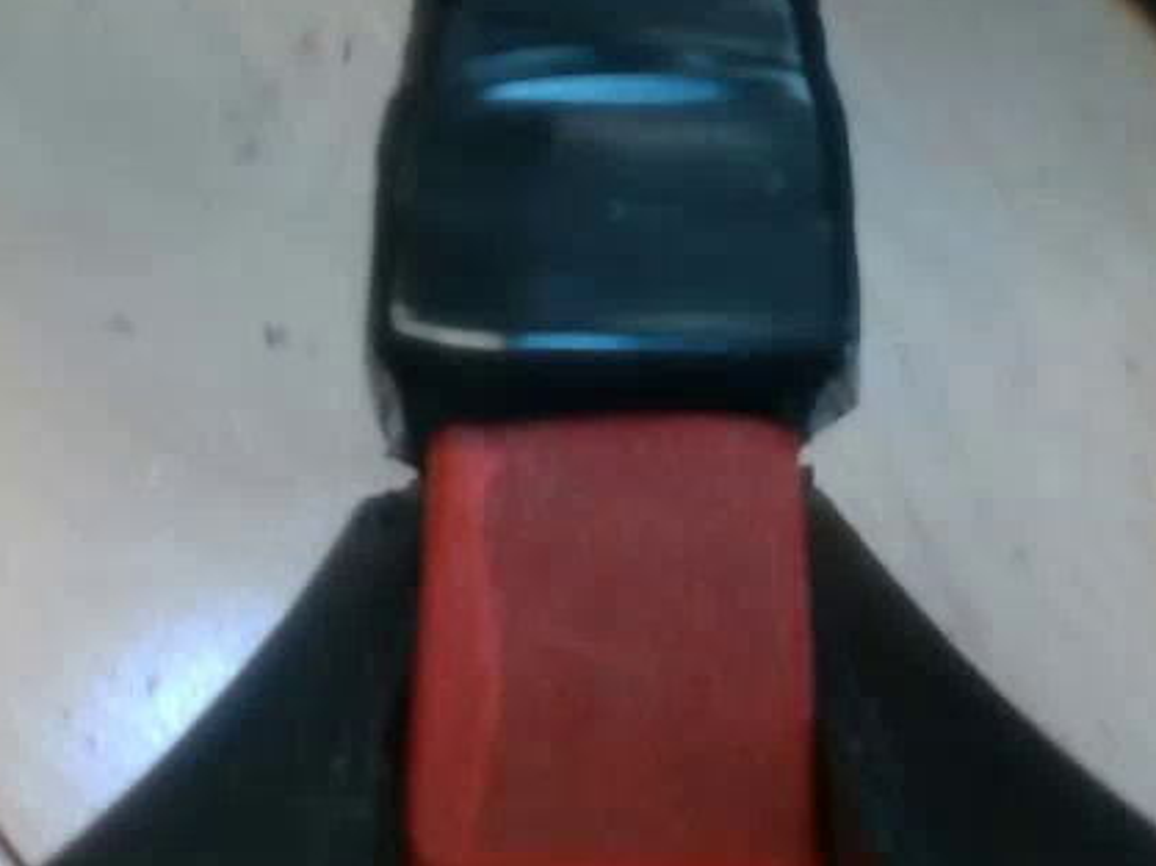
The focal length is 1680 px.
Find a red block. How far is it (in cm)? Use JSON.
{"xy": [615, 673], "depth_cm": 8.5}
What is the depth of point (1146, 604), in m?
0.298
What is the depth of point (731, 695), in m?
0.084
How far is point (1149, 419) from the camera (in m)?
0.309
